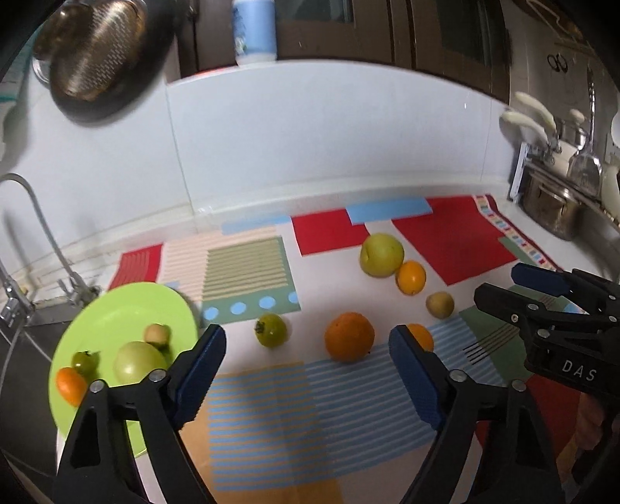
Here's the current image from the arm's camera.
Input: Find a large green apple and give the pixel.
Output: column 382, row 255
Input: Locate a small tan fruit with one point.
Output: column 157, row 334
